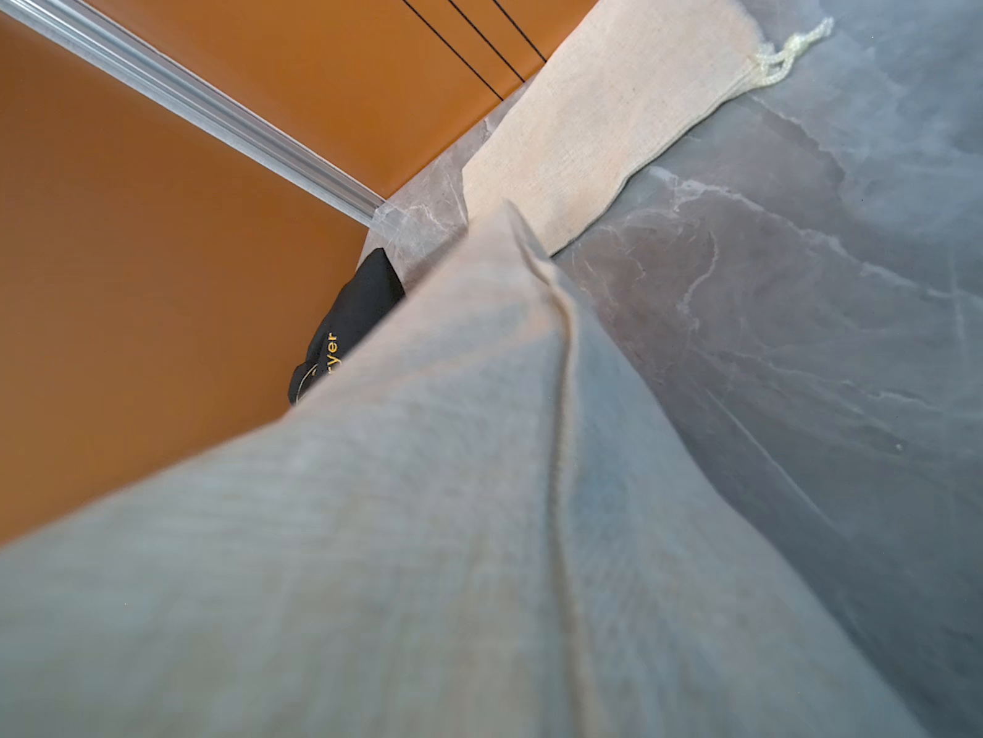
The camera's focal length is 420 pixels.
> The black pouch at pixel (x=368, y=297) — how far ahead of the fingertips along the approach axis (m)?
0.274 m
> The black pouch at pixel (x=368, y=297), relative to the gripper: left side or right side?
left
